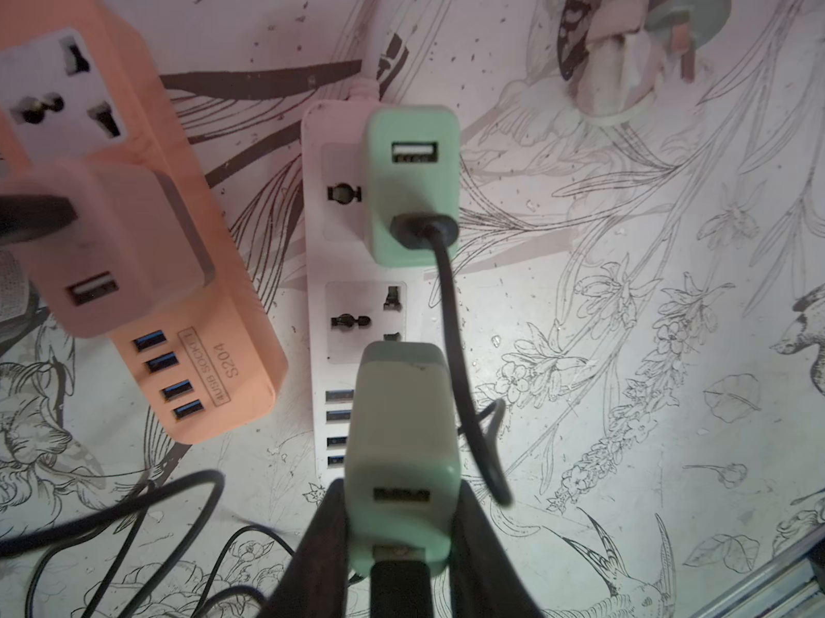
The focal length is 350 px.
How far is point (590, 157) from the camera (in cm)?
17.7
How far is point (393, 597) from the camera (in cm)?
6.4
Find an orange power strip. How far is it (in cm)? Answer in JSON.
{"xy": [202, 353], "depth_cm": 14.1}
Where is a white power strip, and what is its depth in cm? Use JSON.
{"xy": [357, 288], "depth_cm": 14.4}
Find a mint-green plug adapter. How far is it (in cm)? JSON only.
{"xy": [412, 161], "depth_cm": 9.2}
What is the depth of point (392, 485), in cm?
7.4
